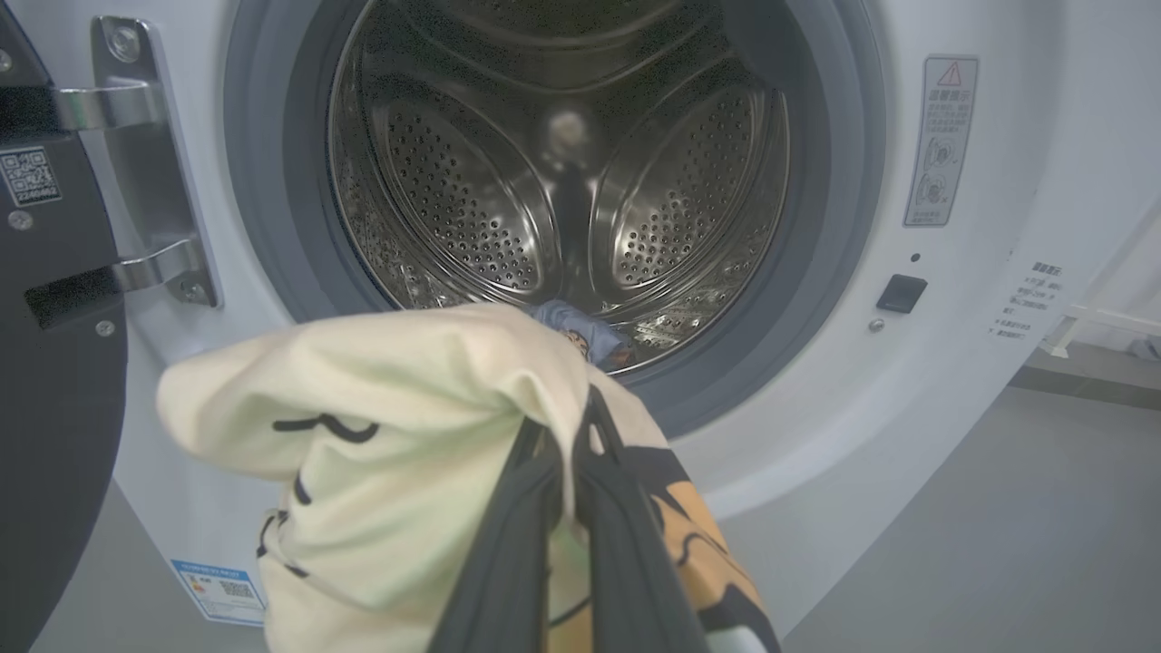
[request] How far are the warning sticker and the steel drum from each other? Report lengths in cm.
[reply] 35.1 centimetres
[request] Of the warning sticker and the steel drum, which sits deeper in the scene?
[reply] the steel drum
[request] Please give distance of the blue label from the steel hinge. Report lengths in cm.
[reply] 36.6 centimetres
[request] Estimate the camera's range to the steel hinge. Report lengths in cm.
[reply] 19.9 centimetres
